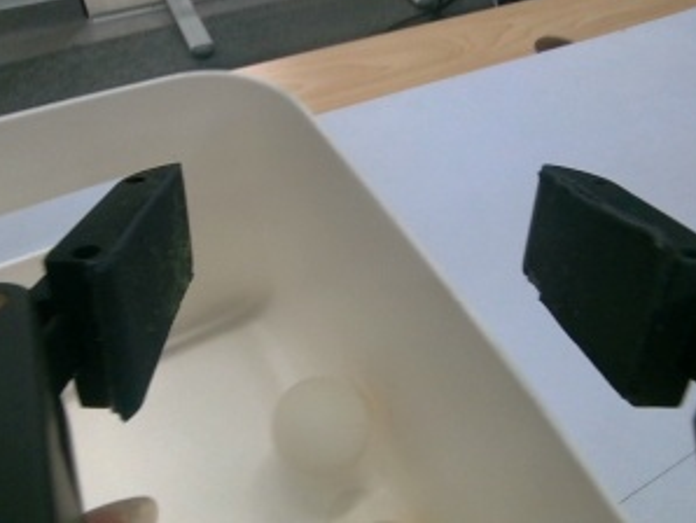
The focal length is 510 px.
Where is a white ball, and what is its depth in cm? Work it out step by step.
Position in the image: (321, 421)
Edges: (322, 379), (322, 475)
Size in the image = 475 - 379 = 96 px
Actual size ≈ 4.4 cm
Distance from the camera = focal length * actual size / size in the image = 510 * 4.4 / 96 = 23.4 cm
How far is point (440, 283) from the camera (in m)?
0.133
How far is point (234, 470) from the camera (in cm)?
23.9
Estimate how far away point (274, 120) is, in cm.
17.4
